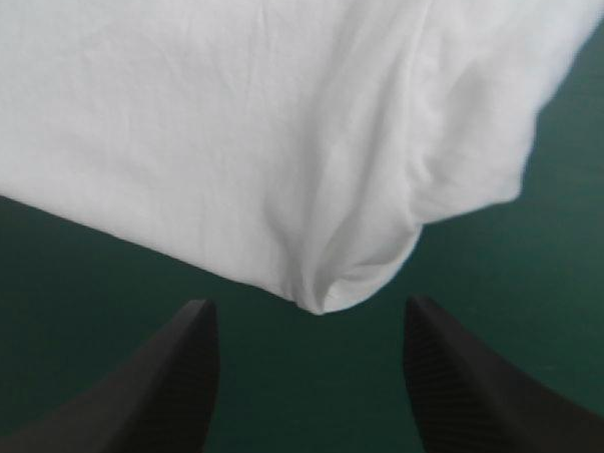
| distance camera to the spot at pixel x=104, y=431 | 7 cm |
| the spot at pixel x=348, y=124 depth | 17 cm |
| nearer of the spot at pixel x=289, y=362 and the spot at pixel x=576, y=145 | the spot at pixel x=576, y=145 |
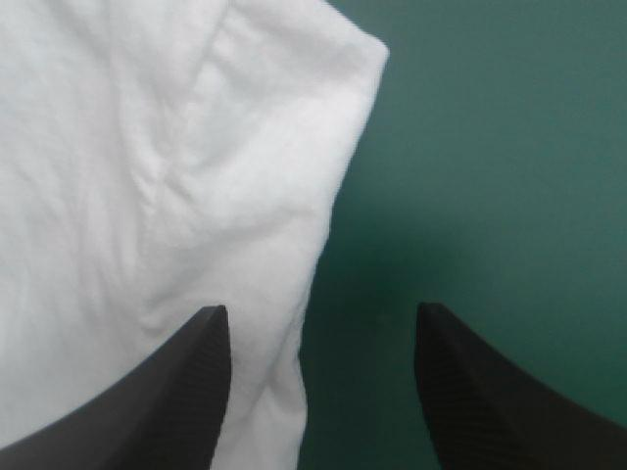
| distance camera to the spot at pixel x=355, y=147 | 14 cm |
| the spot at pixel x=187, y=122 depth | 14 cm |
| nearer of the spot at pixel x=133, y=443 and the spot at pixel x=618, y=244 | the spot at pixel x=133, y=443 |
